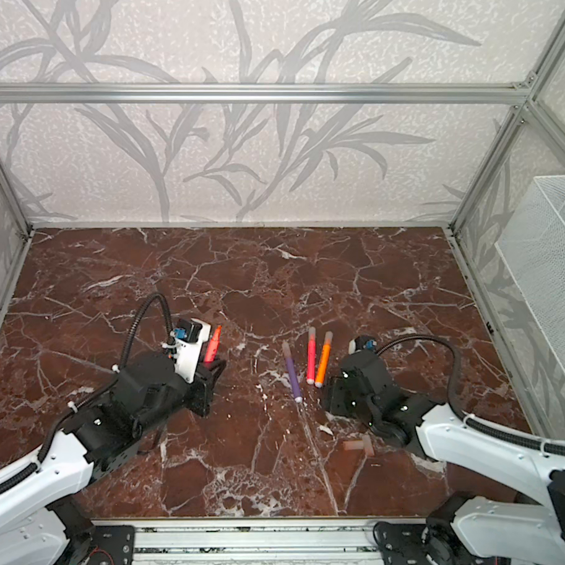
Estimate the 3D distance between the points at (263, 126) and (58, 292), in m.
0.630
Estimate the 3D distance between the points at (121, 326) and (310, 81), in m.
0.679
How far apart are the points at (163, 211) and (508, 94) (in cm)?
84.9
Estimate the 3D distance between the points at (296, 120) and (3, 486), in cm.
89.6
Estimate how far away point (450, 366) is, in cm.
97.4
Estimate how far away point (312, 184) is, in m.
1.190
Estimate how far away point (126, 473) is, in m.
0.836
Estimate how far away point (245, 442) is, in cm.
87.3
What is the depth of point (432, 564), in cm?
73.5
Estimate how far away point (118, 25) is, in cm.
88.0
